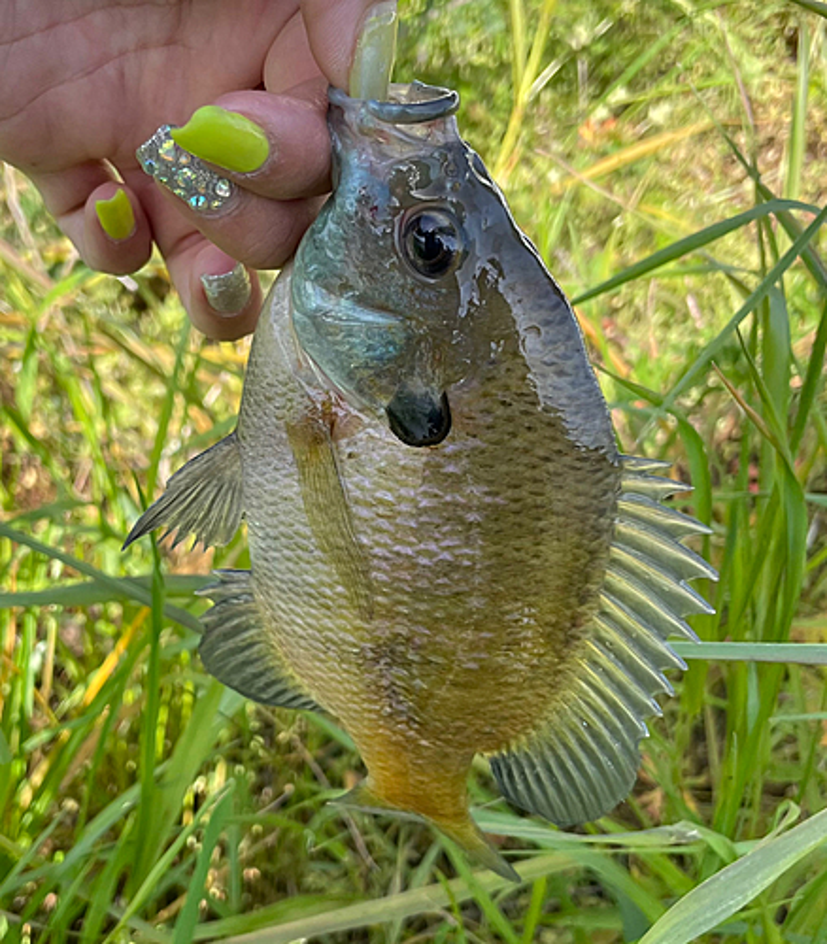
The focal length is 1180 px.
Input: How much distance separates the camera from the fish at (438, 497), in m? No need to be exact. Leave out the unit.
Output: 0.21
